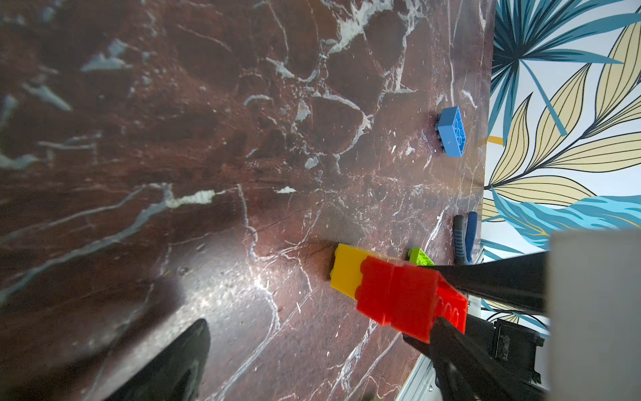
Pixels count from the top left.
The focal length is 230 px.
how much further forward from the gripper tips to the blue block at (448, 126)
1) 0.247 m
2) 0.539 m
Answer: 1)
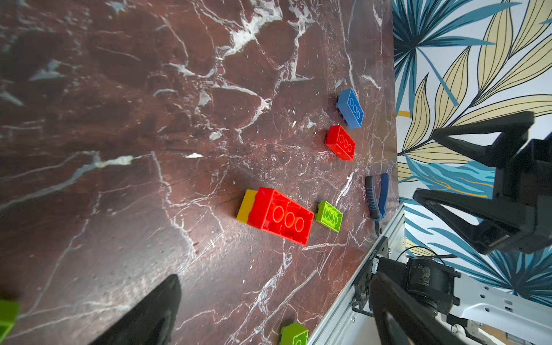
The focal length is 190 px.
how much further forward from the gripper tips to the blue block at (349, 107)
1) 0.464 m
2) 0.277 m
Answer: 2)
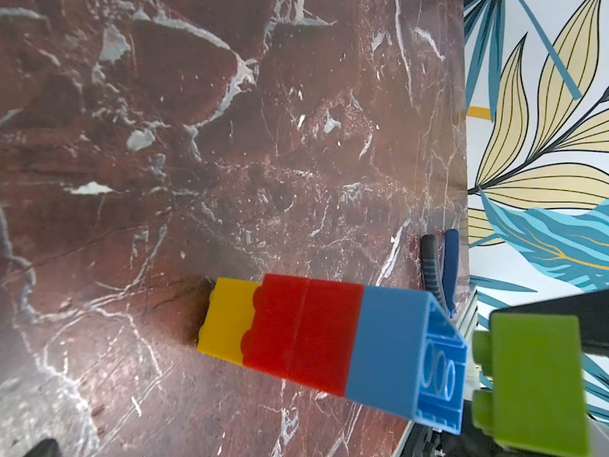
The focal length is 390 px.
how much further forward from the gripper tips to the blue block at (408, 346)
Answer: 0.018 m.
